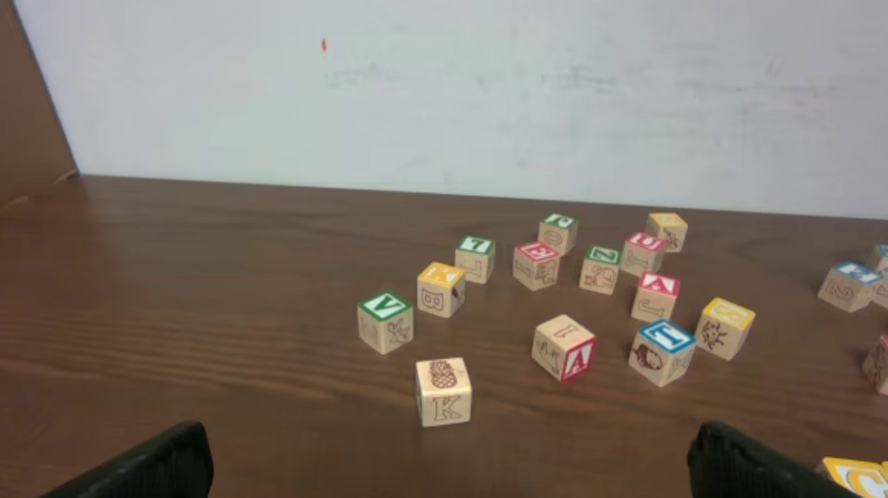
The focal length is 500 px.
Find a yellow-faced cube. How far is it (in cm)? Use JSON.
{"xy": [440, 277], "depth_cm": 39.8}
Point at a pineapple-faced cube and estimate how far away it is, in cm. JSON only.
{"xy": [445, 394], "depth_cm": 29.4}
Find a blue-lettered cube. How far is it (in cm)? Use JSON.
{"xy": [662, 352], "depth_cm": 33.1}
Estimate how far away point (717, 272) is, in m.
0.47
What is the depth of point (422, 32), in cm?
53.4
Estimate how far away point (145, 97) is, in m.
0.60
